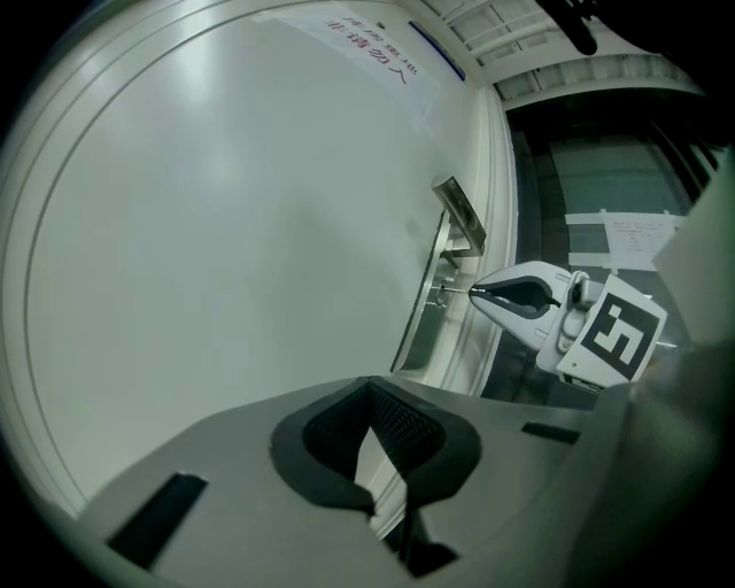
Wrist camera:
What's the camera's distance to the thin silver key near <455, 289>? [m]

I'd say 0.261 meters.

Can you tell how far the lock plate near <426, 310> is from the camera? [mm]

The lock plate near <426, 310> sits about 230 millimeters away.

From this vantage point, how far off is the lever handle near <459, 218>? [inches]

About 7.0 inches from the camera.

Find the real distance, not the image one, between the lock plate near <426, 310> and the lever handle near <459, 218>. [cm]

roughly 12.5 centimeters

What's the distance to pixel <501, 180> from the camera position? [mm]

I'd say 325 millimeters.

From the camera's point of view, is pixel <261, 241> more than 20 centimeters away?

No.

